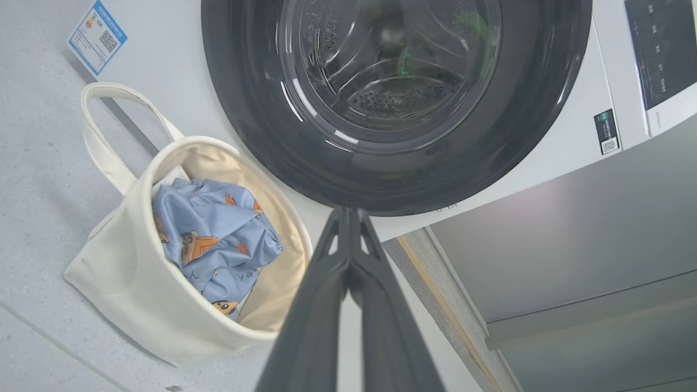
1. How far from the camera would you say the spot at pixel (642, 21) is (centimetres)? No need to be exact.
33 cm.
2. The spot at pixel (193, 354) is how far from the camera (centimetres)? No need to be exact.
43 cm.
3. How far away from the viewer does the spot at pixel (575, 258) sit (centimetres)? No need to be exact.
144 cm.
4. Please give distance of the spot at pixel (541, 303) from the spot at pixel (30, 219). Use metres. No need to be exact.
2.03 m.
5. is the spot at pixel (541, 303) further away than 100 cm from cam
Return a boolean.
True
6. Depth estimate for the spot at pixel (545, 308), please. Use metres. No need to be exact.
1.65 m.
